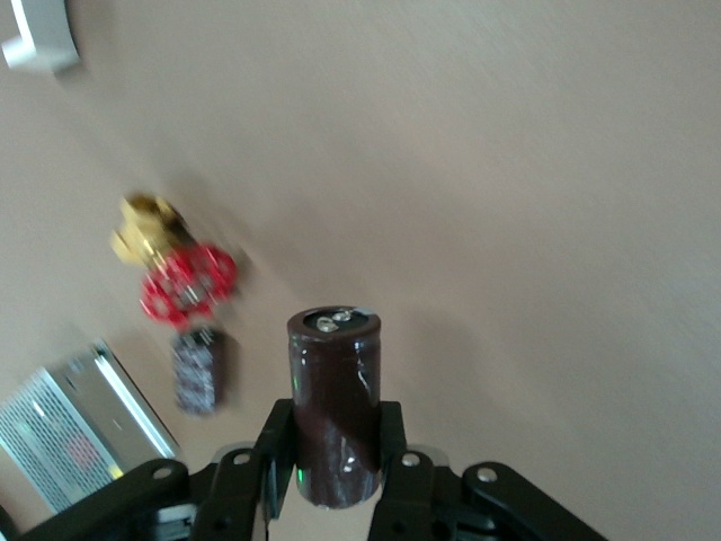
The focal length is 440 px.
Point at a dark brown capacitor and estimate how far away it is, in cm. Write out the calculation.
Location: (334, 338)
Opposite edges: (334, 307), (334, 507)
Size in pixels = 507 − 307 = 200 px
Actual size ≈ 6.7 cm
Depth = focal length × actual size / size in pixels = 440 × 6.7 / 200 = 14.7 cm
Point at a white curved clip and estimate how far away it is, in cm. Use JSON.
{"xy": [43, 47], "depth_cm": 22.8}
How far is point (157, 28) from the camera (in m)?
0.223
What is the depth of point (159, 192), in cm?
25.4
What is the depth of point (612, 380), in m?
0.198
